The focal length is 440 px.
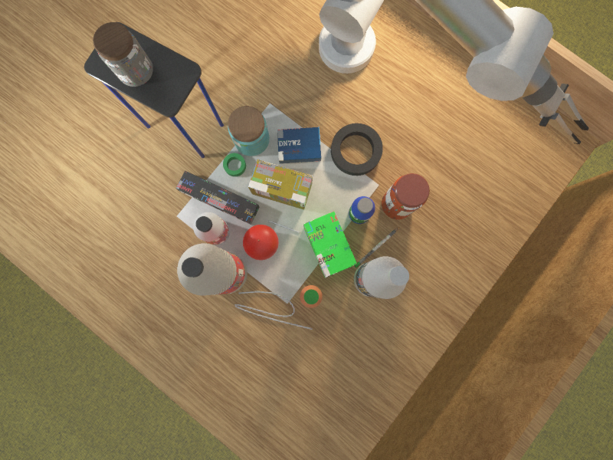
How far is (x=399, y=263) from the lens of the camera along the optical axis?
0.788 m

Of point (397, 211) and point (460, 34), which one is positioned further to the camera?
point (397, 211)

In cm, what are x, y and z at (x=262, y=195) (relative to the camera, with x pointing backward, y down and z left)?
(-97.8, -7.5, 9.8)

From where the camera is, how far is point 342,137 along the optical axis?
3.257 ft

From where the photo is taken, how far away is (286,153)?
98.6cm

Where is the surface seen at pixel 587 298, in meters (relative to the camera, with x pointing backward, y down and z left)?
(-0.813, 0.126, -0.517)

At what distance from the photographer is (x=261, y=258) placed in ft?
3.063

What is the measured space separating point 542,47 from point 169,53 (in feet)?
2.020

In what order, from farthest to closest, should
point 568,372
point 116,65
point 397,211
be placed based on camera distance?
point 397,211 > point 568,372 > point 116,65

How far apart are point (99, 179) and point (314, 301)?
1.862 ft

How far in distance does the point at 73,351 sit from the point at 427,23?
164.0cm

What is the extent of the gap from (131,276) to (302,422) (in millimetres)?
488

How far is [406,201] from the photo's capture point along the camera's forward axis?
84.8 centimetres

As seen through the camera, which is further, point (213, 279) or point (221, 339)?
point (221, 339)

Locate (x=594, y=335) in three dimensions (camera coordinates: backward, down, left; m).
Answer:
(-0.730, 0.174, -0.477)

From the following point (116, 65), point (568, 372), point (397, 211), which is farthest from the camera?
point (397, 211)

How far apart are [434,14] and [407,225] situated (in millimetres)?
441

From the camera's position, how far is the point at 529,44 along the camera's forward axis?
69.3cm

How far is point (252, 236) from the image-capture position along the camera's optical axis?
919mm

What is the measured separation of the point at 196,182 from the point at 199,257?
1.032 feet

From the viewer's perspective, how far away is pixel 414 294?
0.974m

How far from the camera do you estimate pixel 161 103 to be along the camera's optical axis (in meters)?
0.745
